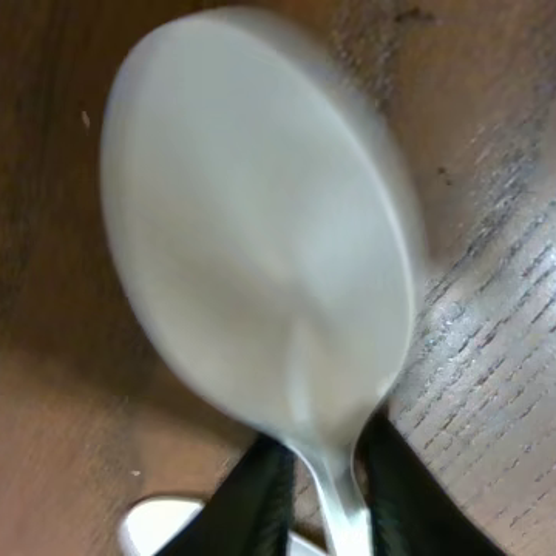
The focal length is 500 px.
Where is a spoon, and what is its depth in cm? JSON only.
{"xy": [266, 230], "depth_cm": 7.2}
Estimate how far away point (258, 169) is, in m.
0.068
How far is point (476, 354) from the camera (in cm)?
8.3
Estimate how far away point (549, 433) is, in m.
0.092
